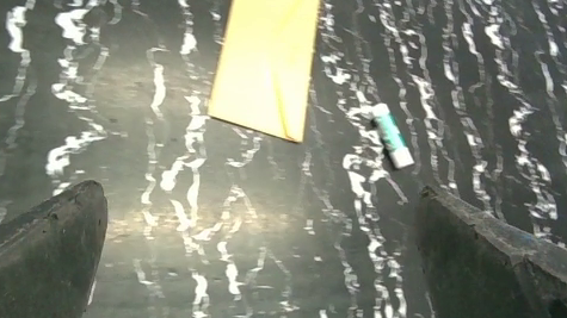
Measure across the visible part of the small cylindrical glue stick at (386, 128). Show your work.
Physical size ~ 8.3 cm
Edges: (375, 105), (405, 166)
Size in the image = sqrt((405 - 375)**2 + (166 - 105)**2) = 68 px
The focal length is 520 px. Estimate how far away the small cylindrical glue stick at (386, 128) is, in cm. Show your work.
Depth = focal length * physical size / size in the image = 520 * 8.3 / 68 = 63.5 cm
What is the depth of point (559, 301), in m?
0.077
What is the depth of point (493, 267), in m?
0.099
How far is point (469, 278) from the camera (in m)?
0.110
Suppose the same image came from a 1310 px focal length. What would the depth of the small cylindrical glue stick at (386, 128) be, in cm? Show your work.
Depth = focal length * physical size / size in the image = 1310 * 8.3 / 68 = 159.9 cm
